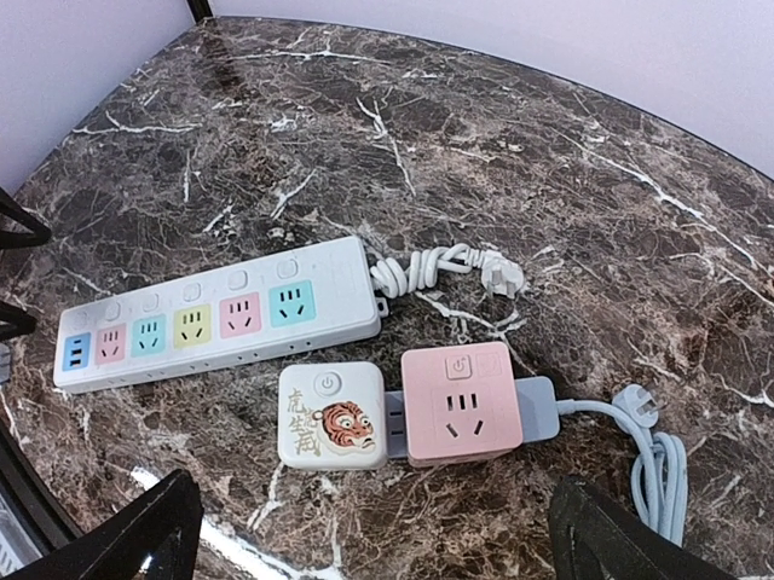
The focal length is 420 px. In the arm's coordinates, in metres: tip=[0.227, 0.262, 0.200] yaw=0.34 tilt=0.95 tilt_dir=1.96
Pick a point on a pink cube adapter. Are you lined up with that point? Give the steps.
Pink cube adapter: at (460, 401)
Going straight down, the gripper lands at: (398, 499)
Gap right in the picture ≈ 0.035 m
Gap up in the picture ≈ 0.050 m
Picture right, in the arm's axes = (cos(yaw), sin(yaw)) = (cos(0.34), sin(0.34)) = (0.943, 0.333)
Picture up, in the arm's axes = (-sin(yaw), cos(yaw)) = (-0.333, 0.943)
Move = gap right * picture right + gap up * picture up = 0.035 * (0.943, 0.333) + 0.050 * (-0.333, 0.943) = (0.016, 0.059) m
Target = tip + move = (0.227, 0.262) + (0.016, 0.059) = (0.243, 0.321) m
Length of the move = sqrt(0.016^2 + 0.059^2) = 0.061 m
Lined up (within 0.02 m)? 0.061 >= 0.02, so no
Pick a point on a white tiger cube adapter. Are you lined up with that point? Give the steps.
White tiger cube adapter: at (333, 418)
Going straight down, the gripper lands at: (398, 499)
Gap right in the picture ≈ -0.031 m
Gap up in the picture ≈ 0.043 m
Picture right, in the arm's axes = (cos(yaw), sin(yaw)) = (cos(0.34), sin(0.34)) = (0.943, 0.333)
Picture up, in the arm's axes = (-sin(yaw), cos(yaw)) = (-0.333, 0.943)
Move = gap right * picture right + gap up * picture up = -0.031 * (0.943, 0.333) + 0.043 * (-0.333, 0.943) = (-0.044, 0.030) m
Target = tip + move = (0.227, 0.262) + (-0.044, 0.030) = (0.183, 0.292) m
Length of the move = sqrt((-0.044)^2 + 0.030^2) = 0.053 m
Lined up (within 0.02 m)? 0.053 >= 0.02, so no
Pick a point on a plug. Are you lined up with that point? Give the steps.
Plug: at (635, 405)
Going straight down, the gripper lands at: (398, 499)
Gap right in the picture ≈ 0.170 m
Gap up in the picture ≈ 0.048 m
Picture right, in the arm's axes = (cos(yaw), sin(yaw)) = (cos(0.34), sin(0.34)) = (0.943, 0.333)
Picture up, in the arm's axes = (-sin(yaw), cos(yaw)) = (-0.333, 0.943)
Move = gap right * picture right + gap up * picture up = 0.170 * (0.943, 0.333) + 0.048 * (-0.333, 0.943) = (0.144, 0.102) m
Target = tip + move = (0.227, 0.262) + (0.144, 0.102) = (0.371, 0.364) m
Length of the move = sqrt(0.144^2 + 0.102^2) = 0.176 m
Lined up (within 0.02 m)? 0.176 >= 0.02, so no
